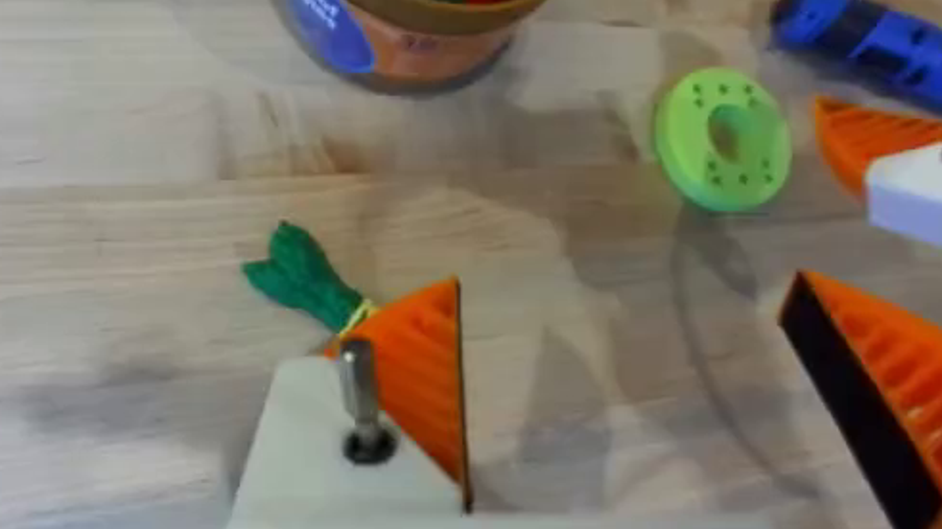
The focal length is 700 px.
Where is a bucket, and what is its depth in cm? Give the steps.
Location: (409, 43)
Opposite edges: (288, 5), (540, 5)
Apparent size = 540 - 288 = 252 px
Real size ~ 12.1 cm
Depth = focal length * real size / apparent size = 700 * 12.1 / 252 = 33.6 cm
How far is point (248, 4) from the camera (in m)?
0.356
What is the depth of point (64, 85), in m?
0.320
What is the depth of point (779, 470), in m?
0.399
